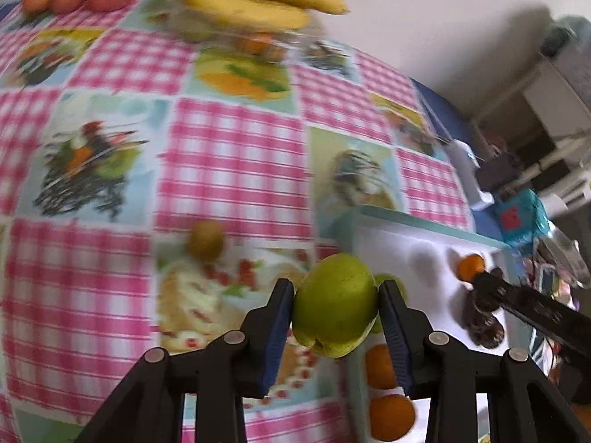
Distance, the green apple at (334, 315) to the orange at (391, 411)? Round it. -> 11 cm.
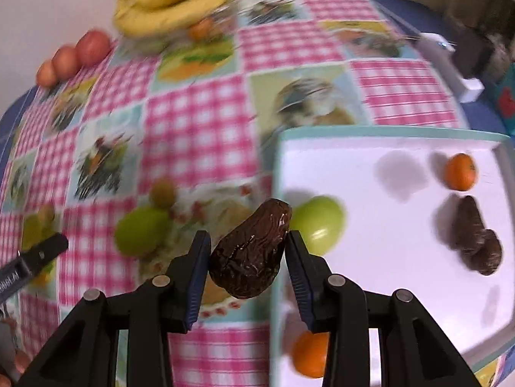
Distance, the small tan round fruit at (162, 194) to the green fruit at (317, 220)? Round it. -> 12 cm.
